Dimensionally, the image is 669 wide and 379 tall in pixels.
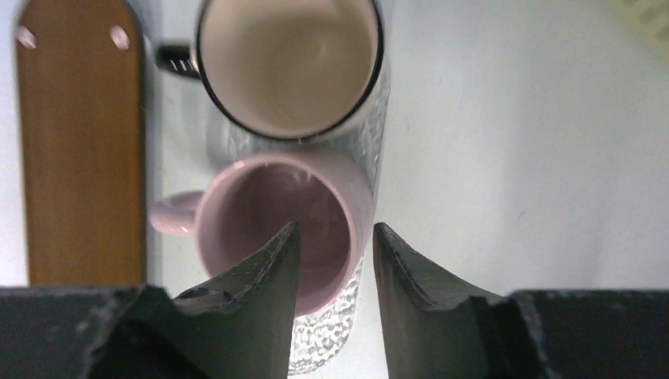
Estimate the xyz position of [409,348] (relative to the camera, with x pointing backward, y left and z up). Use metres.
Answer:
(-0.071, -0.015, -0.033)

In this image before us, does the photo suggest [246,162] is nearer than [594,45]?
Yes

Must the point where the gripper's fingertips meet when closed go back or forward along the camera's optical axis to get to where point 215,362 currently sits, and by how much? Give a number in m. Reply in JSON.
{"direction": "back", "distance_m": 0.096}

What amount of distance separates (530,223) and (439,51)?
5.48 inches

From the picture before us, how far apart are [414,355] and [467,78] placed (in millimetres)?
216

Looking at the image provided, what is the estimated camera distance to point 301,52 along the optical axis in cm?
23.9

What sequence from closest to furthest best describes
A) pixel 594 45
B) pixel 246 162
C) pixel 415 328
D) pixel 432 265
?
pixel 415 328 → pixel 432 265 → pixel 246 162 → pixel 594 45

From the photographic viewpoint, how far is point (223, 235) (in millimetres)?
199

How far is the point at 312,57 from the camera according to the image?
24.1 cm

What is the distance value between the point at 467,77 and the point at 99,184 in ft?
0.94

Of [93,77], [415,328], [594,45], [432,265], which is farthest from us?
[93,77]

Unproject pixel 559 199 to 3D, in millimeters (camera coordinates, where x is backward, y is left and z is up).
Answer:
(-239, -158, -6)

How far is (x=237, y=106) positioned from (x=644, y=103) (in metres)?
0.26

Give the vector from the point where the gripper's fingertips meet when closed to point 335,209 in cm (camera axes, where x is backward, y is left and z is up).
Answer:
(-10.5, 0.1, 0.3)

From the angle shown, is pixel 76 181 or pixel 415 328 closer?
pixel 415 328

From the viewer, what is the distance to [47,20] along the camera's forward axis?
246 millimetres

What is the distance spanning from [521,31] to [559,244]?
0.15 meters

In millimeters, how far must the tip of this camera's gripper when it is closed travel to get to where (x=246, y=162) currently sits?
61

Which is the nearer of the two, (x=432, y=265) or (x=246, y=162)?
(x=432, y=265)

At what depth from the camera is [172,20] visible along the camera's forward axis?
0.26 metres

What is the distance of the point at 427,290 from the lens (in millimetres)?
77

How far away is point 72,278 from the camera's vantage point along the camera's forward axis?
0.27 m

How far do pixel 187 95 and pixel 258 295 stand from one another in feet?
0.78

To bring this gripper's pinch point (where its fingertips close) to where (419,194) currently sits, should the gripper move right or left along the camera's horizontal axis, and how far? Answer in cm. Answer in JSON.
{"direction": "right", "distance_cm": 6.1}

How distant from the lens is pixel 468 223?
0.819 ft

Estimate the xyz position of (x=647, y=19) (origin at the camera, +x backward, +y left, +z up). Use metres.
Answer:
(-0.200, -0.184, 0.102)

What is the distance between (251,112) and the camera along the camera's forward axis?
16.8cm
